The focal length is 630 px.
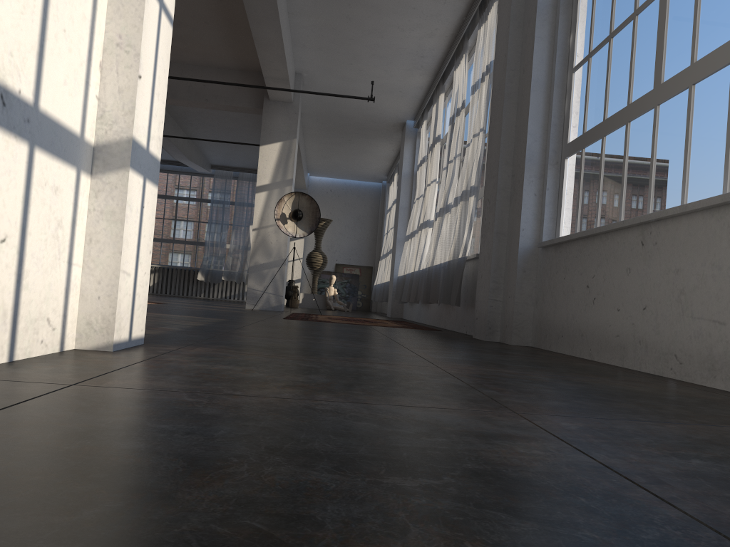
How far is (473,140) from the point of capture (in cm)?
710

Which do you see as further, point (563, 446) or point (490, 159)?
point (490, 159)

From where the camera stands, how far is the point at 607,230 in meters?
3.93

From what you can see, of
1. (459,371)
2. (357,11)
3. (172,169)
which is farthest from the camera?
(172,169)

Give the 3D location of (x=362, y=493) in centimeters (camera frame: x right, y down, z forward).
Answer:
(-4, 28, 84)

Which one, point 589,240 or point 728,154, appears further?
point 589,240

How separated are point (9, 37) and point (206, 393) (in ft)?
3.60

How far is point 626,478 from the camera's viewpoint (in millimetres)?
1045

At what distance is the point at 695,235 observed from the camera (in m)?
3.05

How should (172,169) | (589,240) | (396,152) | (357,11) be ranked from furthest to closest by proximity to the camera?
(172,169) > (396,152) > (357,11) > (589,240)

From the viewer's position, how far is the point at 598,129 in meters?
4.56

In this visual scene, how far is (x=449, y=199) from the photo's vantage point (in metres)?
8.18

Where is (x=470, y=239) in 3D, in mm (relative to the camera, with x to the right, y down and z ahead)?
(871, -526, 6969)

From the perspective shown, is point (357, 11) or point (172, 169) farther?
point (172, 169)

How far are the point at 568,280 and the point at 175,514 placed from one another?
4.20 metres

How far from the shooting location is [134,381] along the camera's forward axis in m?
1.65

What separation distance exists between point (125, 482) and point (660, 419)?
1.43 m

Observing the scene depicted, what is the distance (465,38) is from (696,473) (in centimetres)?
800

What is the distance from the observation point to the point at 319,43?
9.20 metres

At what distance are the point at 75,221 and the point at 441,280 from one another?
219 inches

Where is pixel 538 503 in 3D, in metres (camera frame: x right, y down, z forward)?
(0.20, 0.30, 0.86)

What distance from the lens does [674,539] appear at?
29.9 inches

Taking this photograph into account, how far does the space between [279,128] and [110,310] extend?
860cm
